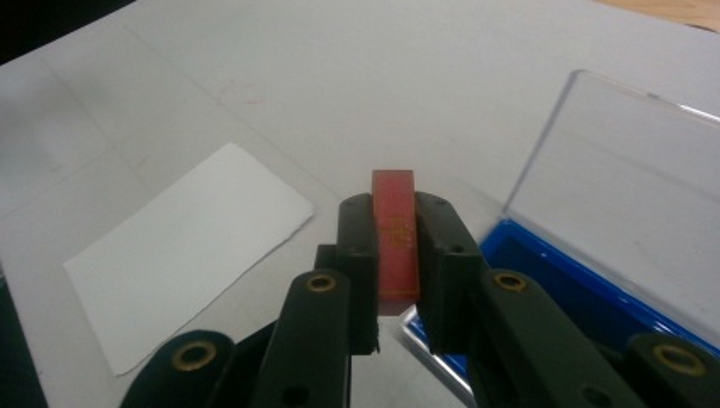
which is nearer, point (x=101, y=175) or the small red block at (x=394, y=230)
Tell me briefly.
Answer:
the small red block at (x=394, y=230)
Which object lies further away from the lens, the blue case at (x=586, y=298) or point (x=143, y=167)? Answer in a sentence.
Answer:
It would be point (x=143, y=167).
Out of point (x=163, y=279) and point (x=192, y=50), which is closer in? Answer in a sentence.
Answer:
Point (x=163, y=279) is nearer.
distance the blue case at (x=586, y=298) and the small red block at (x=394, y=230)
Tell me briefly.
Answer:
Looks like 5.4 inches.
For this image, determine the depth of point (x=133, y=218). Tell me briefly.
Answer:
Maybe 10.5 inches.
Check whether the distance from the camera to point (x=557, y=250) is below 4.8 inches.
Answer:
No.
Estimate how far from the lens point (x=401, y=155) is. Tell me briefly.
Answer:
10.4 inches.
